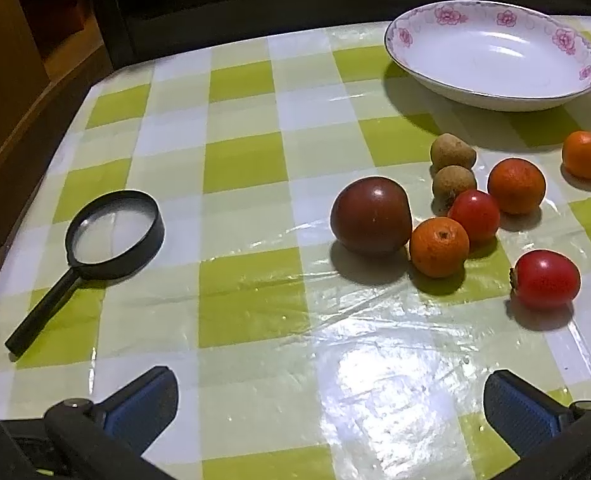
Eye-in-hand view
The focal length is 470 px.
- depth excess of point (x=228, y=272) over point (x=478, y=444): 3 inches
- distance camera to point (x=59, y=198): 12 inches
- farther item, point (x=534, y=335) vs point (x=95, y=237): point (x=95, y=237)
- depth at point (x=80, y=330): 9 inches
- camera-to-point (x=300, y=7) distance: 17 inches
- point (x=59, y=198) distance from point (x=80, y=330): 5 inches
